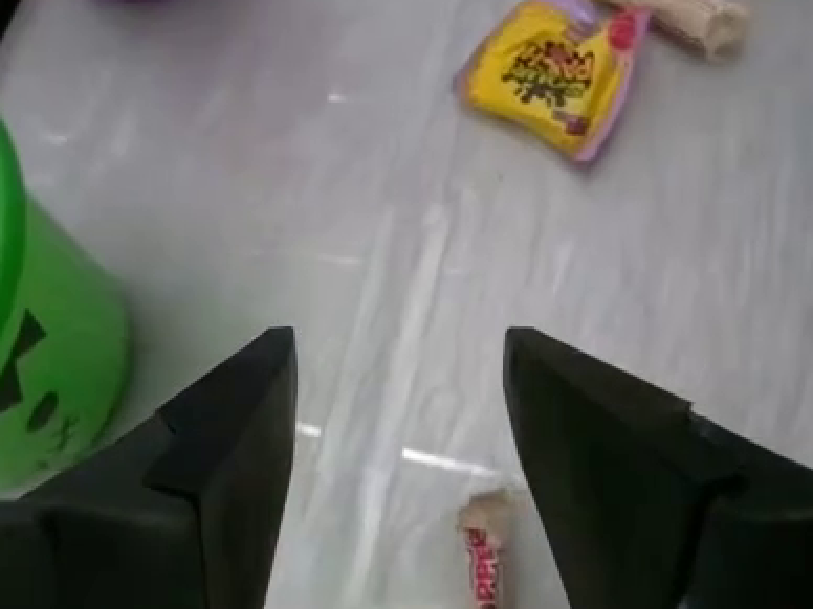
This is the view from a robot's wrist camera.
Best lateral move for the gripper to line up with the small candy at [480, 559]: right.
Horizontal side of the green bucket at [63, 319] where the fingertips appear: right
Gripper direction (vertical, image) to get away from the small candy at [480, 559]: up.
